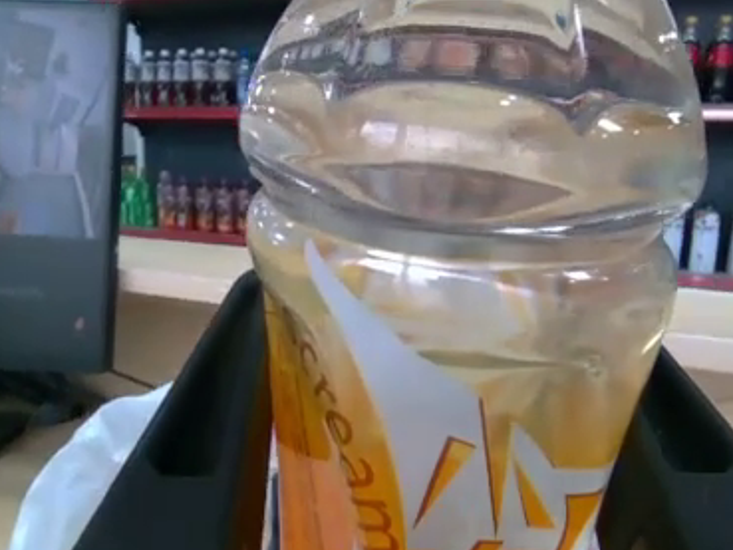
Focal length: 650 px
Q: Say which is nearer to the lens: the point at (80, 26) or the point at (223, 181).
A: point at (80, 26)
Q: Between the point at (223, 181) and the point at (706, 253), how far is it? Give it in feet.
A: 4.5
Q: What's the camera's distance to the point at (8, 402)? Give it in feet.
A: 2.1
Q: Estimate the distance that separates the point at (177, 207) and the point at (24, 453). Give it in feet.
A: 5.1
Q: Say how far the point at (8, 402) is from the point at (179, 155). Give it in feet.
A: 5.3
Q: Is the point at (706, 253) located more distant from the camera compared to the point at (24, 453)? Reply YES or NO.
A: YES
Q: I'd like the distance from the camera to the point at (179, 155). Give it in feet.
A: 7.0
